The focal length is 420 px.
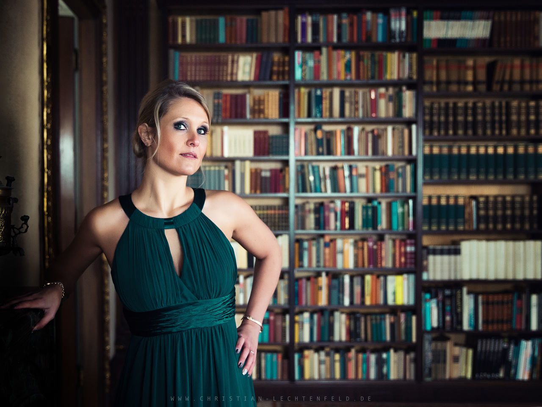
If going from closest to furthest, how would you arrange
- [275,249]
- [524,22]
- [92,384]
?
[275,249]
[92,384]
[524,22]

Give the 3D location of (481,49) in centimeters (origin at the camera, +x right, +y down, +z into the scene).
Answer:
(152, -111, 306)

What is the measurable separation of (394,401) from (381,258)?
1022mm

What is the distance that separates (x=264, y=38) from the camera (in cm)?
310

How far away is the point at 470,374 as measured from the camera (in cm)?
312

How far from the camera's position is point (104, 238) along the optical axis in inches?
38.9

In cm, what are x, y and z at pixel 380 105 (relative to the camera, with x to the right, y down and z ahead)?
(81, -73, 314)

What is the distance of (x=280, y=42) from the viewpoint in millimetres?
3090

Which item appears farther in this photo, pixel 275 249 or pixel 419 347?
pixel 419 347

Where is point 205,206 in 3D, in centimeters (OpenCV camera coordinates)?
(-16, 1, 105)

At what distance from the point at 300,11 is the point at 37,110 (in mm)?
2294

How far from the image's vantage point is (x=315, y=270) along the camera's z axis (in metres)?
3.14

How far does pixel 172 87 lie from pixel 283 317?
2.48 metres

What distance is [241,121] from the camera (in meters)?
3.11

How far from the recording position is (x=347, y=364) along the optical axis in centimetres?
314

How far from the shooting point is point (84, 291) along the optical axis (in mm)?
2518

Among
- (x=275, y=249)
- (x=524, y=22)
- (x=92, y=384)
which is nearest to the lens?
(x=275, y=249)

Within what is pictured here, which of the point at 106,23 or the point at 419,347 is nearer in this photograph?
the point at 106,23

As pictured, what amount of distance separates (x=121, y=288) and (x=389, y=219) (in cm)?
253

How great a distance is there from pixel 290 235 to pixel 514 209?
1.65 metres

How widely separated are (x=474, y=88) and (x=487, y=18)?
50 centimetres

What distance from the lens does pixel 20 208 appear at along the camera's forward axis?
4.78 ft

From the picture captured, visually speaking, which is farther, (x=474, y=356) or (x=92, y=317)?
(x=474, y=356)
